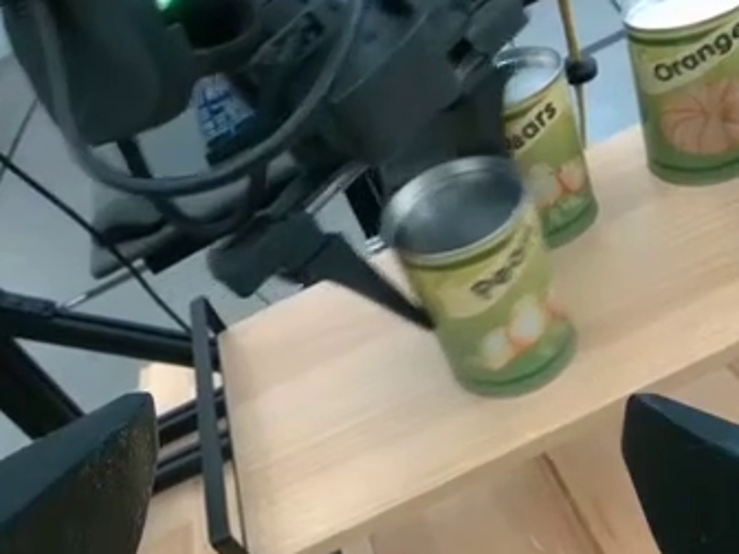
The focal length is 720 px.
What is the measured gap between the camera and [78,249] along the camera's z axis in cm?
307.5

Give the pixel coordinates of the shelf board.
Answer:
[669, 392]

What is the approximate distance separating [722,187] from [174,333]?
1.261 feet

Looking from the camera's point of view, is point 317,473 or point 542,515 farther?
point 542,515

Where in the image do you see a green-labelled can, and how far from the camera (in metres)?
[482,304], 0.323 metres

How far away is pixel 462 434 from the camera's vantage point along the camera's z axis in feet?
1.15

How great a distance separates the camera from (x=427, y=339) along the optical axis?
41.0 centimetres

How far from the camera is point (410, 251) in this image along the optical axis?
31.7 cm

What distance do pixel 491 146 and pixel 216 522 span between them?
0.22 metres

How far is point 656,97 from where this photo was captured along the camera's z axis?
40.2 centimetres

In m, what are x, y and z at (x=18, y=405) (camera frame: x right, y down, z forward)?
(-0.269, 0.099, 0.531)

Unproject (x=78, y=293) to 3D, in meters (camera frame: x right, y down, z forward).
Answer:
(-1.154, 0.066, 2.769)

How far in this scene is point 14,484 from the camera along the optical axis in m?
0.07

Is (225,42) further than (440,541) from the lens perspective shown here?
No

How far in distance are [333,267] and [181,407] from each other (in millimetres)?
403

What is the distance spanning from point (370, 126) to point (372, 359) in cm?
17.7

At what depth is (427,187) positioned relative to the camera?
33.6 centimetres

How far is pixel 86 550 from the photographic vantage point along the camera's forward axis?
8.0 cm

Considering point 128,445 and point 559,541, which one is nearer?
point 128,445
